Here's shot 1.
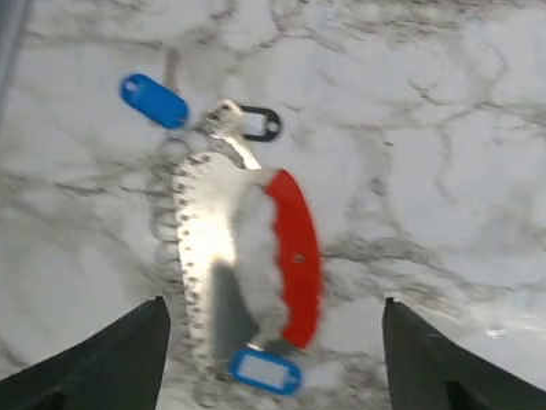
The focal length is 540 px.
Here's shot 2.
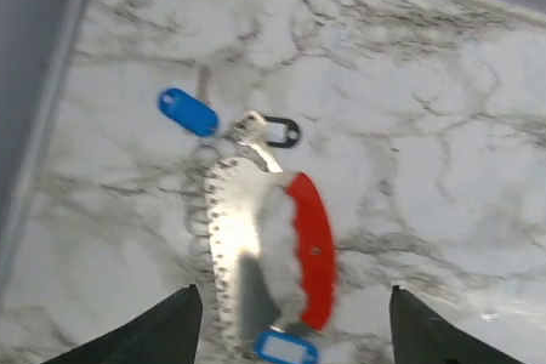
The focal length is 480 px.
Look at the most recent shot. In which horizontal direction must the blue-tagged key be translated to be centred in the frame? right
